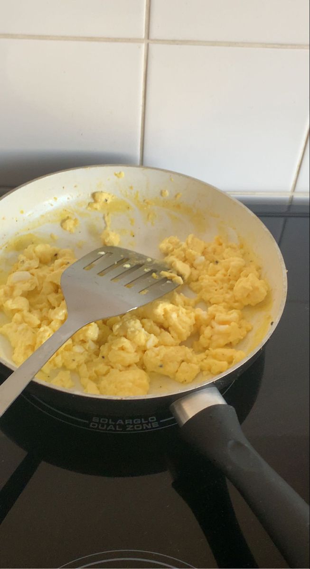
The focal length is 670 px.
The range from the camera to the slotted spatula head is 55.0 centimeters.
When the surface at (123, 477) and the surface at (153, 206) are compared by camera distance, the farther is the surface at (153, 206).
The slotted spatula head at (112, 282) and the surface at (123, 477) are 15.8 centimeters apart.
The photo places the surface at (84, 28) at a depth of 53.7 centimeters.
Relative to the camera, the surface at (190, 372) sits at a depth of 51.4 centimeters.
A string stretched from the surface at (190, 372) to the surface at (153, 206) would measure 19.0 centimeters.
